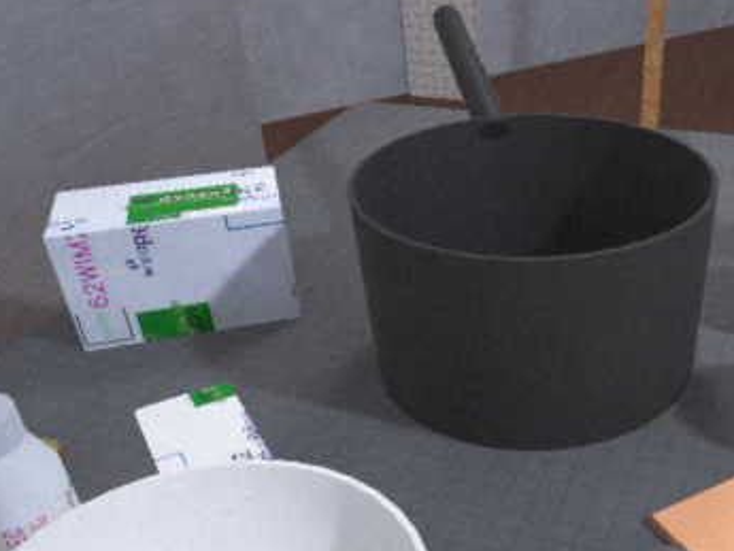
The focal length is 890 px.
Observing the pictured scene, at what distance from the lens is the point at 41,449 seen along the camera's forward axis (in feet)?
1.253

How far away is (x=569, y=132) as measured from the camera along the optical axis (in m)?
0.573

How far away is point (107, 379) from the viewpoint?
57.2 centimetres

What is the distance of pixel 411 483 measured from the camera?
1.479 ft

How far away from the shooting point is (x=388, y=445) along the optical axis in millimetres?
481

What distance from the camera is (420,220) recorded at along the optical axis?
58.4 cm
